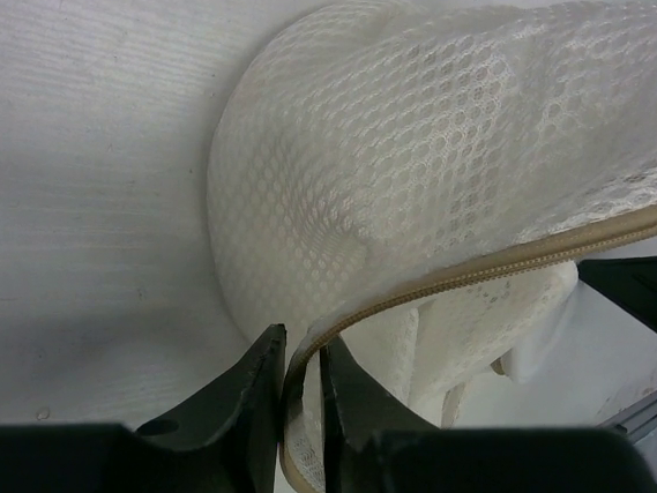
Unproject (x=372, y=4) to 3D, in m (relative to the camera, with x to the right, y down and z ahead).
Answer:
(0.017, -0.092, 0.171)

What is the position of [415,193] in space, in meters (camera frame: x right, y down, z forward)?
(0.025, -0.015, 0.130)

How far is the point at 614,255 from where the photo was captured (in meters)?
0.396

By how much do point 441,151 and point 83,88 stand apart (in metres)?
0.102

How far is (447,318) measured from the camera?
0.171 m

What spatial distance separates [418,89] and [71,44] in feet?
0.320

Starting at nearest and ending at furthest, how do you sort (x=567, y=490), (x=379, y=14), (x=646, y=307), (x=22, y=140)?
(x=567, y=490) → (x=22, y=140) → (x=379, y=14) → (x=646, y=307)

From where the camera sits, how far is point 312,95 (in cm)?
14.1

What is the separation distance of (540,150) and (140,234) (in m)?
0.122

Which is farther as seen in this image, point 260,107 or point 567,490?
point 260,107

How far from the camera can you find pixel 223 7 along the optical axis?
14.3 cm

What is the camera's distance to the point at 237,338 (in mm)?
176

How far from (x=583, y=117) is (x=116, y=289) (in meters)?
0.147

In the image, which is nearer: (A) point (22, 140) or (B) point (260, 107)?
(A) point (22, 140)

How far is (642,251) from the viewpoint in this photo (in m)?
0.434

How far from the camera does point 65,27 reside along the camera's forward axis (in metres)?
0.120

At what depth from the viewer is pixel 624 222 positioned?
92 millimetres

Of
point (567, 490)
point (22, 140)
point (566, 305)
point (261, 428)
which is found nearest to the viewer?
point (567, 490)

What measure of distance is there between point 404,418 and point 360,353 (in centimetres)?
7.6

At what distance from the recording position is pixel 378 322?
151 mm

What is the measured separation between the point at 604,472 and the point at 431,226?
10.0cm

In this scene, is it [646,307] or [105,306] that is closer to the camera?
[105,306]

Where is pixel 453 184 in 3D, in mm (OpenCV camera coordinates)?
(36, -18, 129)
